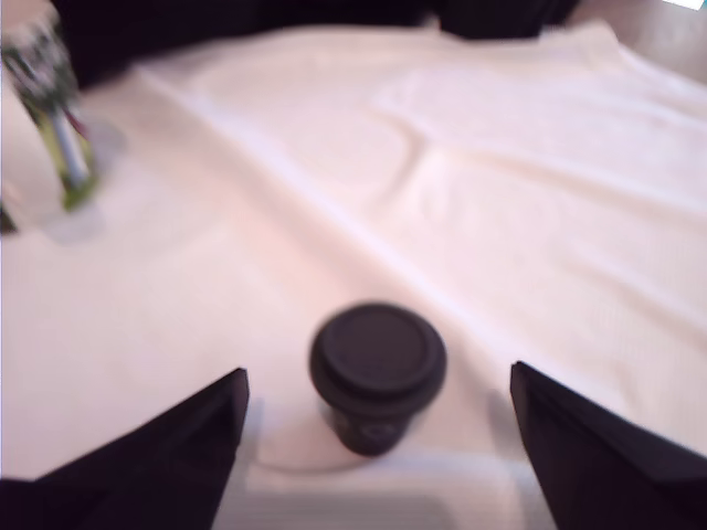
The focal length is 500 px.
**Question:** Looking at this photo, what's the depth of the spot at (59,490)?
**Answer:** 0.067 meters

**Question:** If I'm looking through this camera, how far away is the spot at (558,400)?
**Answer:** 0.106 meters

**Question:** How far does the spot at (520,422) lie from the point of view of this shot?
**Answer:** 0.123 meters

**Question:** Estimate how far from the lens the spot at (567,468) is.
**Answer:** 0.101 meters

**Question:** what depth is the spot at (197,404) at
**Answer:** 0.108 meters

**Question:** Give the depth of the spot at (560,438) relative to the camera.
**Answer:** 0.103 meters

